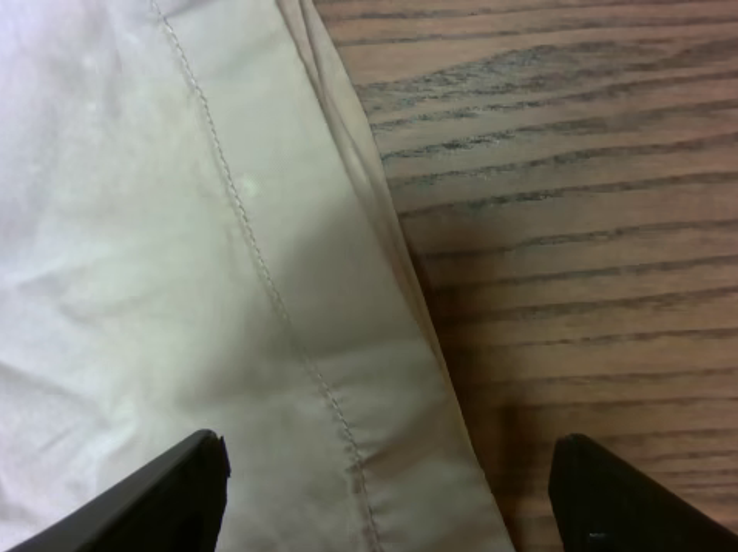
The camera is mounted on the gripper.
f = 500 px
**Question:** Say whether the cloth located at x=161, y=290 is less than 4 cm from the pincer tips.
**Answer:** no

